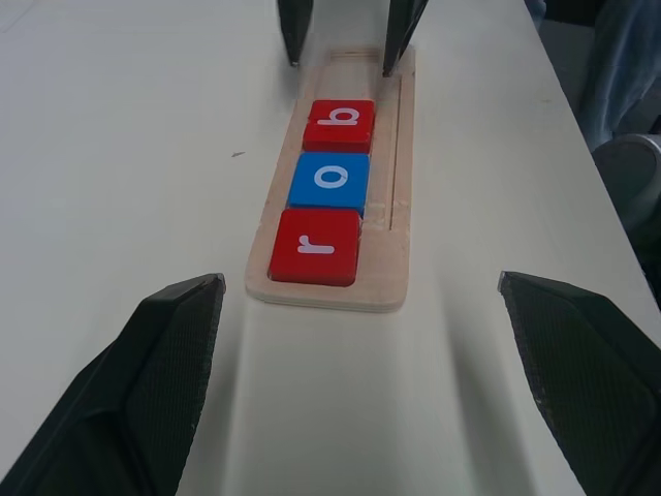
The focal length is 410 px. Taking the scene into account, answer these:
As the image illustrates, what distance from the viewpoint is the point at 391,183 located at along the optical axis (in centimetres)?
15.7

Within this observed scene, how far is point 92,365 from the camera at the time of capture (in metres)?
0.064

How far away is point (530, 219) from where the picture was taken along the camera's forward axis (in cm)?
15.1

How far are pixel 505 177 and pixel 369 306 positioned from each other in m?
0.083

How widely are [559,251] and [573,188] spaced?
34mm

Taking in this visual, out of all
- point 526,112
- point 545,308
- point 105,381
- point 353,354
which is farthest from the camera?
point 526,112

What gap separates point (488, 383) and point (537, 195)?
0.081 meters

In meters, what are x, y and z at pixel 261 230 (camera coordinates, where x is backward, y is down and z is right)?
(-0.148, -0.007, -0.025)

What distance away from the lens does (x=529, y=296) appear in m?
0.090

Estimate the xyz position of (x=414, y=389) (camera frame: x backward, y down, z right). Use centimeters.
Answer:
(-11.8, 4.1, 2.4)

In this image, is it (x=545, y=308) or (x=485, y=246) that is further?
(x=485, y=246)

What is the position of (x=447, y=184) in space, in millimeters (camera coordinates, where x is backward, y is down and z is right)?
(-163, -26, 47)

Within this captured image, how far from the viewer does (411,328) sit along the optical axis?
0.422 ft

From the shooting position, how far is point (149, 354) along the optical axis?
6.5 centimetres

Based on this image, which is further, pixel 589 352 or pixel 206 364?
pixel 206 364

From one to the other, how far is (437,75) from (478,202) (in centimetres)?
8.6

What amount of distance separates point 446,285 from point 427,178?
0.051 meters

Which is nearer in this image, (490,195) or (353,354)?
(353,354)

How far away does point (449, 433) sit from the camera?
0.111 m

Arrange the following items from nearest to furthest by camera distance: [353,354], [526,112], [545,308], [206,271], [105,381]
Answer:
[105,381]
[545,308]
[353,354]
[206,271]
[526,112]

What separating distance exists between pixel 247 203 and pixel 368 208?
0.164 ft

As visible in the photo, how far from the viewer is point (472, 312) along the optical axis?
0.427ft

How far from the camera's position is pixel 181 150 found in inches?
7.39
